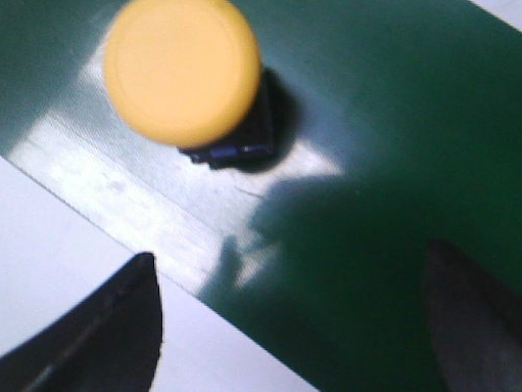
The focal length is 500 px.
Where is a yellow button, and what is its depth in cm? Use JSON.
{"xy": [182, 60], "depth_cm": 11.7}
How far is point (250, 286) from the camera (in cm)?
18.7
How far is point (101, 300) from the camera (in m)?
0.09
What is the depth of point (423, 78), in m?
0.19
